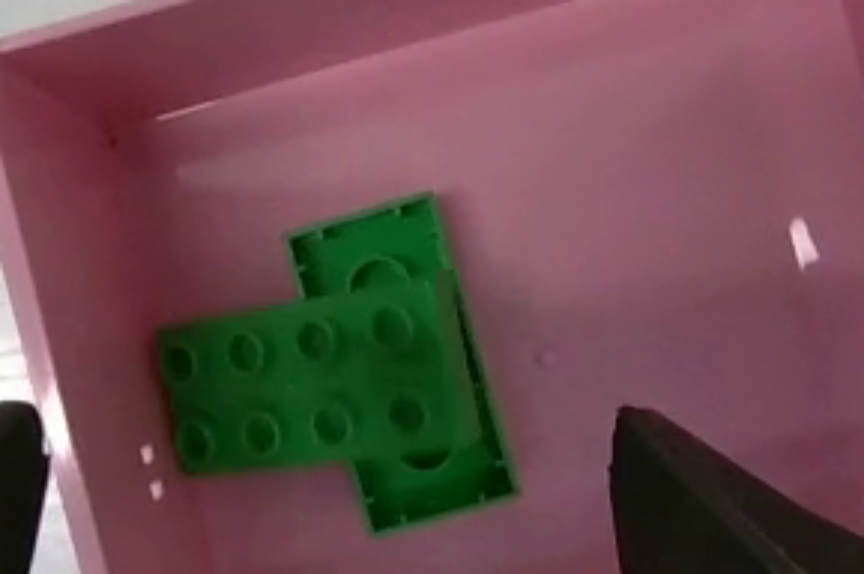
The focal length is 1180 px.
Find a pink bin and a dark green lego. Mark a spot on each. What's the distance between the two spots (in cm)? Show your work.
Pink bin: at (736, 106), depth ≈ 24.8 cm
Dark green lego: at (351, 375), depth ≈ 22.9 cm
Offset in the image plane ≈ 9.8 cm
Depth offset = 24.8 − 22.9 = 1.9 cm
Distance = √(offset in the image plane² + depth offset²) = √(9.8² + 1.9²) = 10.0 cm
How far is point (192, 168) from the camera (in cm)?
24.8
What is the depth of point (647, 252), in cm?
24.7
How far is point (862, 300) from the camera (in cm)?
24.6
